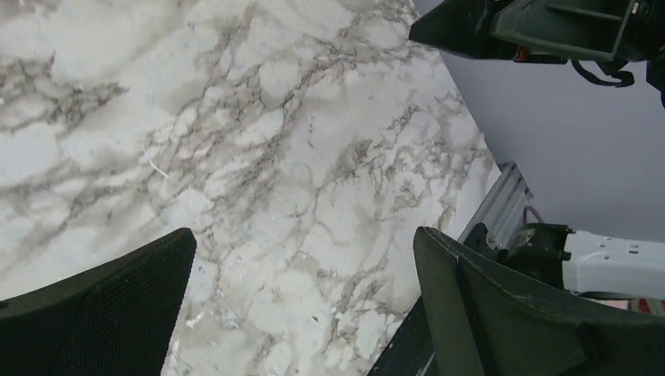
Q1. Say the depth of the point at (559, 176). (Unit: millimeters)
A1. 754

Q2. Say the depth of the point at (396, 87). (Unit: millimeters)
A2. 602

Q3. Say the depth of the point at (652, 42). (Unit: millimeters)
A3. 316

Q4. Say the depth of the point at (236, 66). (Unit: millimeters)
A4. 415

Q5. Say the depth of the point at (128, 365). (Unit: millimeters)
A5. 96

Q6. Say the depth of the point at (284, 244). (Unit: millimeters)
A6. 401

